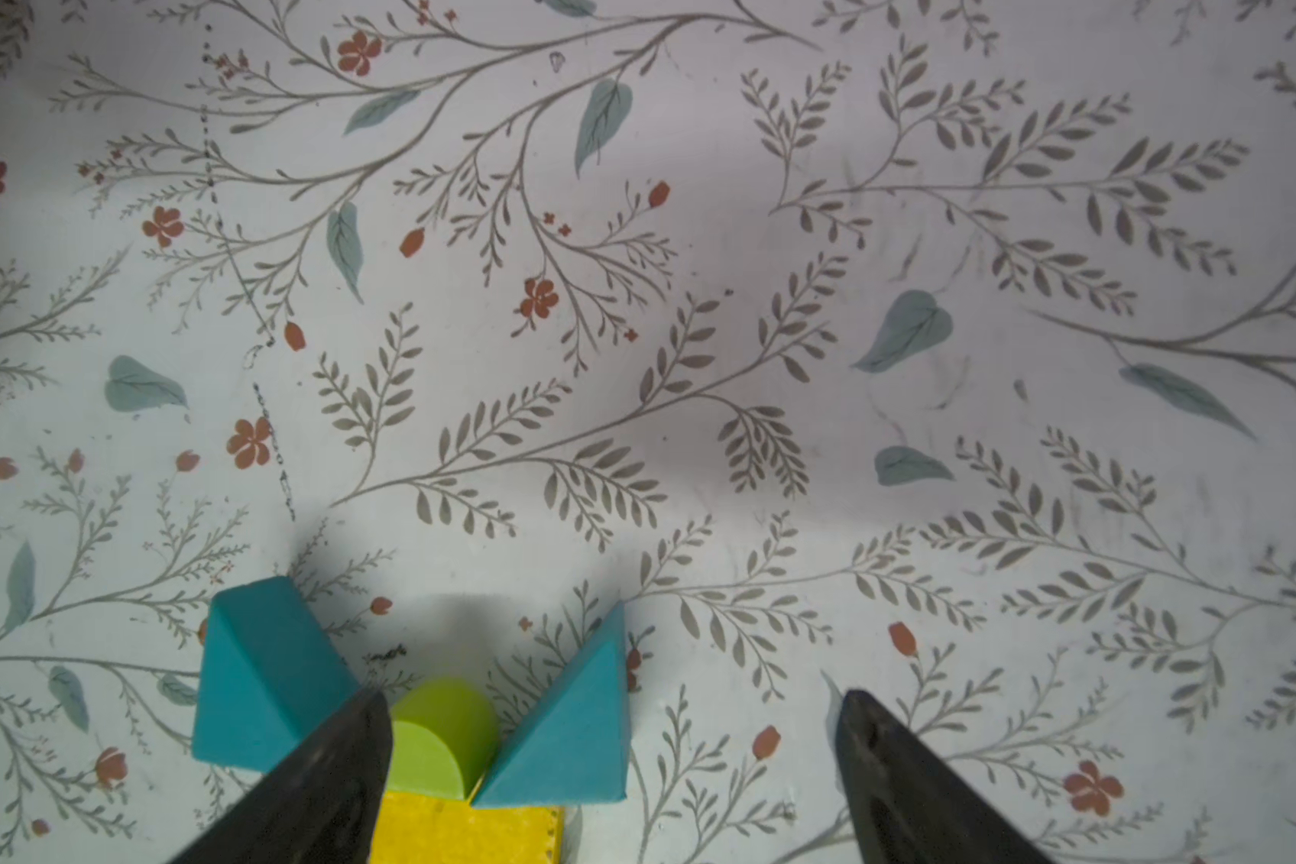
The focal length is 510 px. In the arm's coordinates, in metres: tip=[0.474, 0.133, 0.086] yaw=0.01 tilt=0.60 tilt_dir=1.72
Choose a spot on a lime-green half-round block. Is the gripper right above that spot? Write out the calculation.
Lime-green half-round block: at (445, 721)
Going straight down, the gripper lands at: (637, 634)
Offset right in the image ≈ -0.052 m
Offset up in the image ≈ -0.018 m
Image right, in the arm's axes = (cos(yaw), sin(yaw)) = (cos(0.01), sin(0.01)) = (1.000, 0.010)
Image up, in the arm's axes = (-sin(yaw), cos(yaw)) = (-0.010, 1.000)
Move = offset right × image right + offset up × image up = -0.052 × (1.000, 0.010) + (-0.018) × (-0.010, 1.000) = (-0.052, -0.019) m
New position = tip + move = (0.474, 0.133) + (-0.052, -0.019) = (0.422, 0.114) m
Distance to move = √((-0.052)² + (-0.019)²) = 0.055 m
Lined up (within 0.02 m)? 0.055 ≥ 0.02, so no
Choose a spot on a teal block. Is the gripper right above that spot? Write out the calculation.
Teal block: at (277, 680)
Going straight down, the gripper lands at: (637, 634)
Offset right in the image ≈ -0.099 m
Offset up in the image ≈ -0.009 m
Image right, in the arm's axes = (cos(yaw), sin(yaw)) = (cos(0.01), sin(0.01)) = (1.000, 0.010)
Image up, in the arm's axes = (-sin(yaw), cos(yaw)) = (-0.010, 1.000)
Move = offset right × image right + offset up × image up = -0.099 × (1.000, 0.010) + (-0.009) × (-0.010, 1.000) = (-0.099, -0.010) m
New position = tip + move = (0.474, 0.133) + (-0.099, -0.010) = (0.375, 0.123) m
Distance to move = √((-0.099)² + (-0.010)²) = 0.100 m
Lined up (within 0.02 m)? 0.100 ≥ 0.02, so no
